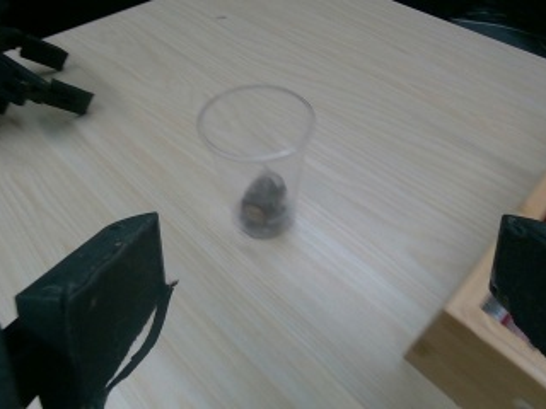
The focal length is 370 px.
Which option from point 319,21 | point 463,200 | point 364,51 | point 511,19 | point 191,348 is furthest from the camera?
point 511,19

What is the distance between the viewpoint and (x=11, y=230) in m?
0.295

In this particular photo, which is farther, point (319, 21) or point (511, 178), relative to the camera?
point (319, 21)

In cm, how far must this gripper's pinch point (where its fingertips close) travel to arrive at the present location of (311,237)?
17.2

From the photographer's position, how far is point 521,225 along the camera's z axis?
3.07 inches

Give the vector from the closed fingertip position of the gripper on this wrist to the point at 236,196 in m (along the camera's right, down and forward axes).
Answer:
(-0.039, -0.011, 0.132)

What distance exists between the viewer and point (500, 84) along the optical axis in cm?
40.0

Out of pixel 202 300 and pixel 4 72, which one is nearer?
pixel 202 300

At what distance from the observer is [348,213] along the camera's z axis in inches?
11.59

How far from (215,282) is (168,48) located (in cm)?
32.7

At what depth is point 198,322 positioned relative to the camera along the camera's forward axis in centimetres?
24.3

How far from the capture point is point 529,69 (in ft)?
1.380

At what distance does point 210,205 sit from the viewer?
304mm

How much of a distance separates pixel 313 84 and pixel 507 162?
0.691 ft

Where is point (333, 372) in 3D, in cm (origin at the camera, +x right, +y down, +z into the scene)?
(3.7, 10.1, 22.0)

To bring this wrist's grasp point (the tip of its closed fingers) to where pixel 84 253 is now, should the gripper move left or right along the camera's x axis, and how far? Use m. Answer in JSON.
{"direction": "left", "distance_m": 0.050}

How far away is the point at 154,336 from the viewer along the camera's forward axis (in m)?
0.221

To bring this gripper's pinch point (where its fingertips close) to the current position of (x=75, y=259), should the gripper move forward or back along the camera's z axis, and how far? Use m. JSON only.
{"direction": "back", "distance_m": 0.044}

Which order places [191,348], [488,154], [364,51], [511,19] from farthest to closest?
[511,19] → [364,51] → [488,154] → [191,348]

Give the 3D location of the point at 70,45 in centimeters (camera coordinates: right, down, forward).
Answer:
(-24.9, -19.7, 47.0)

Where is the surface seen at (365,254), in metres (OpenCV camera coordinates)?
(0.069, 0.037, 0.270)

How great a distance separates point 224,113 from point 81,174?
0.163 metres

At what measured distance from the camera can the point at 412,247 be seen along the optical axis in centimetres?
27.3

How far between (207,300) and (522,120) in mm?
353

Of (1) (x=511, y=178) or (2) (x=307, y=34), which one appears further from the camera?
(2) (x=307, y=34)

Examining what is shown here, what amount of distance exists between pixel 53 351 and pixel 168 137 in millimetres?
317

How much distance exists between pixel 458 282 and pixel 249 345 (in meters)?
0.150
